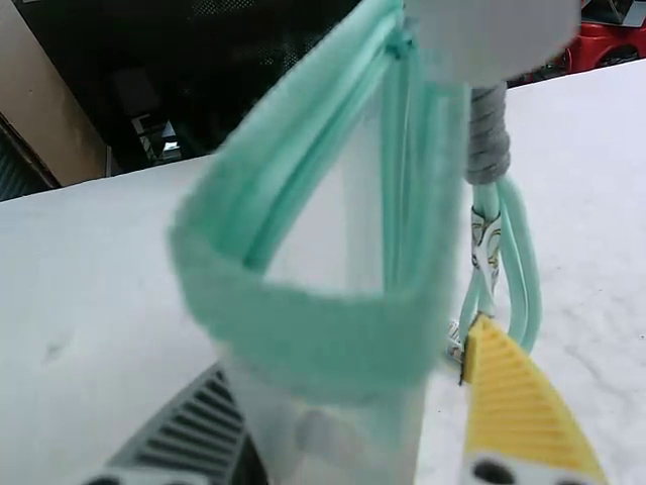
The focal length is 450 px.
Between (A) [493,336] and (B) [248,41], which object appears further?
(B) [248,41]

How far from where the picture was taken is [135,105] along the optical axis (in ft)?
4.551

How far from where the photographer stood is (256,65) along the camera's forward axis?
1.801 ft

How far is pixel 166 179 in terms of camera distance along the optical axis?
43.8 cm

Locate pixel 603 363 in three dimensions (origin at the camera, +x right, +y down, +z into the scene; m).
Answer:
(0.156, 0.067, 0.254)

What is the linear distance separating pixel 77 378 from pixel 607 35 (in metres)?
1.825

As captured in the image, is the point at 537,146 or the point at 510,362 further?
the point at 537,146

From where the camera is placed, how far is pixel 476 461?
0.081 m

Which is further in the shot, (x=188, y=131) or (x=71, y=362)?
(x=188, y=131)

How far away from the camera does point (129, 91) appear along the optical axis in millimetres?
1353

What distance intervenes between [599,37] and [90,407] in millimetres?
1833

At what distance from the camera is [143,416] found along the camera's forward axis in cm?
26.1

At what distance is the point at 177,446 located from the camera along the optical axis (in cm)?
8.6

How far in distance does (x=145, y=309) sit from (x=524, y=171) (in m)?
0.322

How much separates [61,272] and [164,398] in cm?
15.9

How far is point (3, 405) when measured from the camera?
0.275m

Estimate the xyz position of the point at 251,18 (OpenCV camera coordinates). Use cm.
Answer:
(-7.6, -24.2, 49.4)
